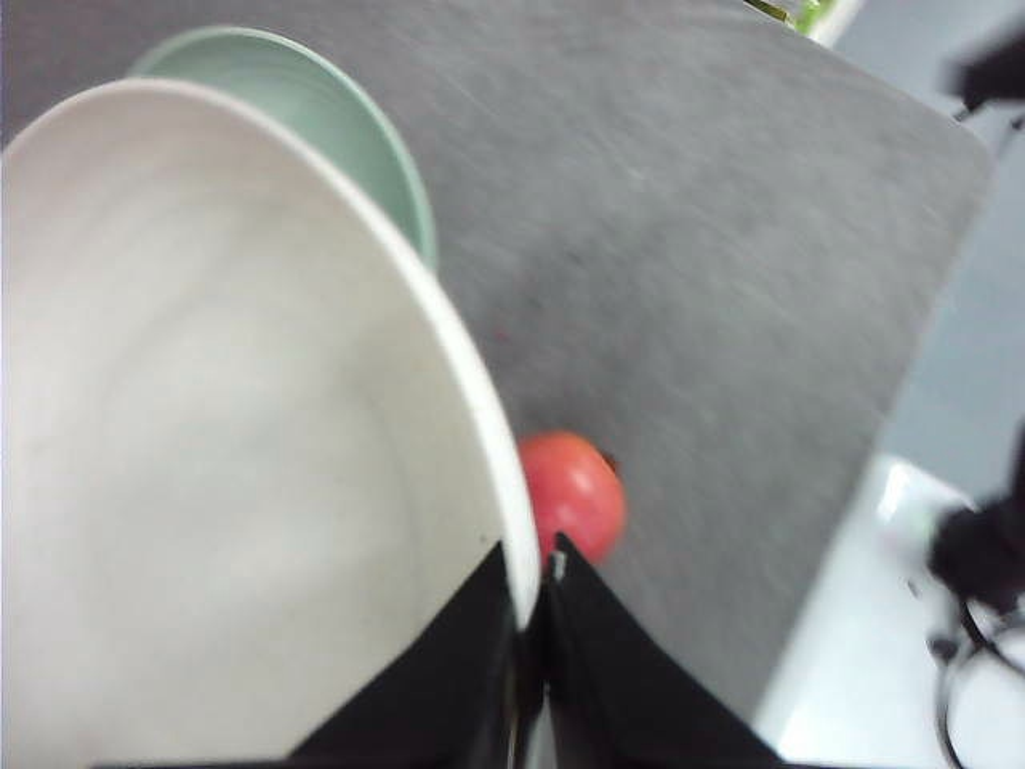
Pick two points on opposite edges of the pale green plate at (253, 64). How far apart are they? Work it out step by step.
Physical span ≈ 14.1 cm
Edge pixels: (179, 35), (425, 194)
Apparent span = √((425 - 179)² + (194 - 35)²) = 293 px
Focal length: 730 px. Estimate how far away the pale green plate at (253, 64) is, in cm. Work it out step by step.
Distance = focal length · physical span / apparent span = 730 · 14.1 / 293 = 35.1 cm
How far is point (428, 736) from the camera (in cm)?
7.1
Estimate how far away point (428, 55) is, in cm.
60.7
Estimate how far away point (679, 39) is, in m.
0.671
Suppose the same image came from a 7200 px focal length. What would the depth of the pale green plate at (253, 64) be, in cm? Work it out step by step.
Distance = focal length · physical span / apparent span = 7200 · 14.1 / 293 = 346.5 cm
